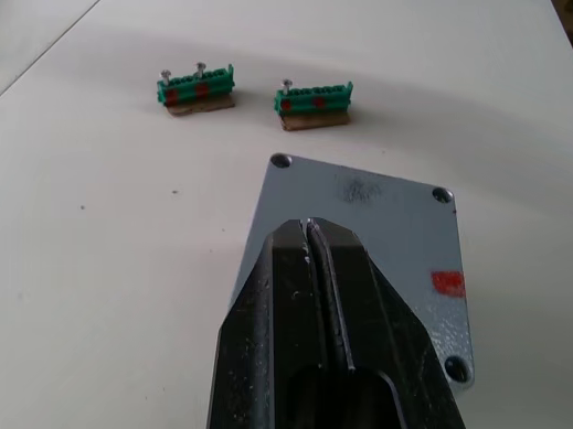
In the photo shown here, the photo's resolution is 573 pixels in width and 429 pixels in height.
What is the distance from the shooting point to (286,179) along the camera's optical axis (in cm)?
16.5

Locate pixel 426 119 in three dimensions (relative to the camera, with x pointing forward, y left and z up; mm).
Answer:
(288, -92, 63)

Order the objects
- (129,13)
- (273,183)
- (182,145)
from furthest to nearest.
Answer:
(129,13) → (182,145) → (273,183)

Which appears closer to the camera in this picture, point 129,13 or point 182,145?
point 182,145

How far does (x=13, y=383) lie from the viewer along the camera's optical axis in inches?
6.29

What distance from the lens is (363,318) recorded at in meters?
0.065

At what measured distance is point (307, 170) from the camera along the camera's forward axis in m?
0.170

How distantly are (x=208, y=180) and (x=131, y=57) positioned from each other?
126 mm

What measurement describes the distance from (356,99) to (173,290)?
17.8 cm

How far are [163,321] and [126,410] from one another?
0.037 m

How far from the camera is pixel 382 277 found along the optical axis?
0.073 metres

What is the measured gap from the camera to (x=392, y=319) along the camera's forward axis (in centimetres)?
6.6

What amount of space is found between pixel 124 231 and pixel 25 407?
3.29 inches

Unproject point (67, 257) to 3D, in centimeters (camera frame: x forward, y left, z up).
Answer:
(19.5, 10.1, -2.0)

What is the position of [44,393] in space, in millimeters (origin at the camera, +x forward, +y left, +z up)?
(159, 91, -68)

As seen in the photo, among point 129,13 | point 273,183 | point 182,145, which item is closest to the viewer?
point 273,183

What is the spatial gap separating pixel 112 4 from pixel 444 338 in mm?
340

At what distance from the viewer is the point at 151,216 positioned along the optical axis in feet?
0.704

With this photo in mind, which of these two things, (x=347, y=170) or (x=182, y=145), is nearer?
(x=347, y=170)

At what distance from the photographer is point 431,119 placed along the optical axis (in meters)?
0.289

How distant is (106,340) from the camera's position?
17.4 cm

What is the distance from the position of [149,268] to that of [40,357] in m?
0.056
